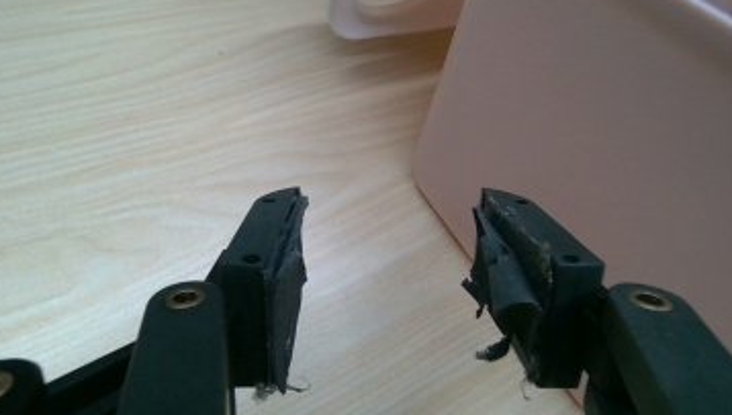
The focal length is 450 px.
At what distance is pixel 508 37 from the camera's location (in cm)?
14.2

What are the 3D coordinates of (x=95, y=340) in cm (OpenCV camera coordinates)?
(-9.6, 4.7, 15.3)

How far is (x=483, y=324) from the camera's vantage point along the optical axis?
0.602ft

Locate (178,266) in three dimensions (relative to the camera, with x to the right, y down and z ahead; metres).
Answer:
(-0.075, 0.024, 0.176)

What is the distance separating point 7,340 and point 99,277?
0.03 meters

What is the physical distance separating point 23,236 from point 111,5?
0.583ft

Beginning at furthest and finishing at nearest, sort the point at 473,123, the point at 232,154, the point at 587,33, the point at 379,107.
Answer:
the point at 379,107
the point at 232,154
the point at 473,123
the point at 587,33

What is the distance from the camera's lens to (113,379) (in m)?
0.07

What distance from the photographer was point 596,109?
12.3 centimetres

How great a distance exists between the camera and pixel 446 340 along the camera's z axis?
17.7cm

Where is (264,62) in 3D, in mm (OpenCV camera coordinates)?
(-61, -88, 265)

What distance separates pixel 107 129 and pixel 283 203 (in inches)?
6.42

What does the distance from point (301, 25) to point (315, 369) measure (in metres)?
0.23

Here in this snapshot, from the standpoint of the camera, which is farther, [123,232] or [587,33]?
[123,232]

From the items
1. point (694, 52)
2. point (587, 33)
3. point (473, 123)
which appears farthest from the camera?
point (473, 123)

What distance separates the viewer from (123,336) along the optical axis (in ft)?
0.51

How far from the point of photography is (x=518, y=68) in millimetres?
143

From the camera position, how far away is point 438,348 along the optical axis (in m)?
0.17

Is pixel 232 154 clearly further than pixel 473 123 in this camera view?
Yes

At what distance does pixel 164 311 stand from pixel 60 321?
12.1 centimetres

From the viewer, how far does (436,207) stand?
20.9 centimetres

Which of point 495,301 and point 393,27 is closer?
point 495,301

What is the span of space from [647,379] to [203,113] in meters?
0.22
